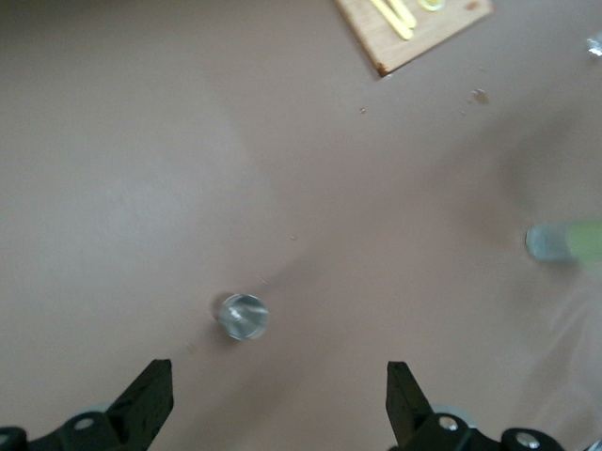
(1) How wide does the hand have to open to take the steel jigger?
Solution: 68 mm
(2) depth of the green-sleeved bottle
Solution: 651 mm
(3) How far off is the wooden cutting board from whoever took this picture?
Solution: 675 mm
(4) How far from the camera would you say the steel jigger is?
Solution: 506 mm
